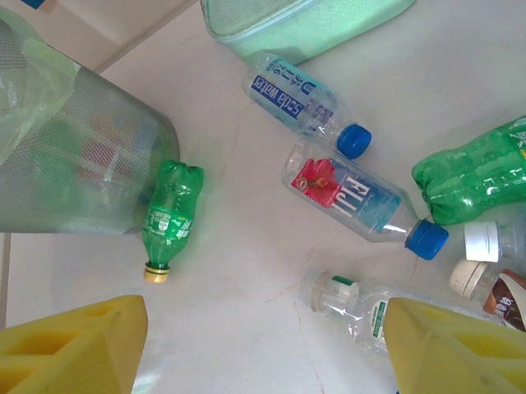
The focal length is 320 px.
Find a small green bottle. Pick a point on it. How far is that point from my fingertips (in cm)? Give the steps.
Where the fingertips would meet: pixel (266, 312), depth ≈ 9.4 cm
Small green bottle: pixel (168, 216), depth ≈ 40.0 cm
Ahead = object depth - fingertip depth = 40.0 - 9.4 = 30.6 cm
Right of the fingertips ≈ -11.6 cm
Down from the fingertips ≈ -1.0 cm
Distance = sqrt(ahead^2 + right^2 + down^2) = sqrt(30.6^2 + (-11.6)^2 + (-1.0)^2) = 32.7 cm
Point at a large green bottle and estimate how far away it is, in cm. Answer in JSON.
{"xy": [476, 172], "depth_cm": 24.1}
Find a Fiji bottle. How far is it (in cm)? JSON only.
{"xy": [358, 201], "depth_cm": 28.4}
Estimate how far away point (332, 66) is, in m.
0.380
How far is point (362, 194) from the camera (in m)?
0.283
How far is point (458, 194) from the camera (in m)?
0.247
